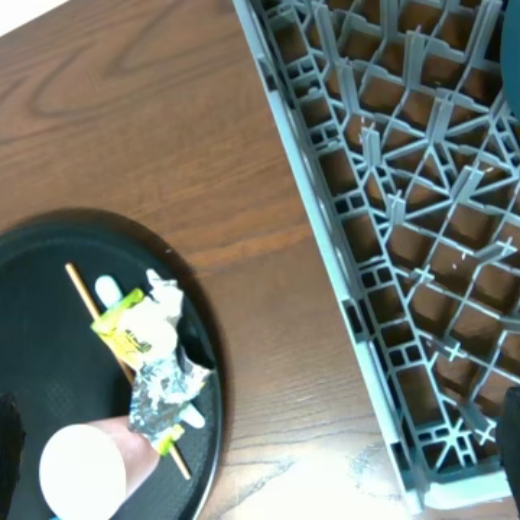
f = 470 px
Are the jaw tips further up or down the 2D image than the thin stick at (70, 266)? Down.
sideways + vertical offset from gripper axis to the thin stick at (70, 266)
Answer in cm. Left by 19.6 centimeters; down by 13.5 centimeters.
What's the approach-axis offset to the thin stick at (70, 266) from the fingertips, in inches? Approximately 14.0 inches.
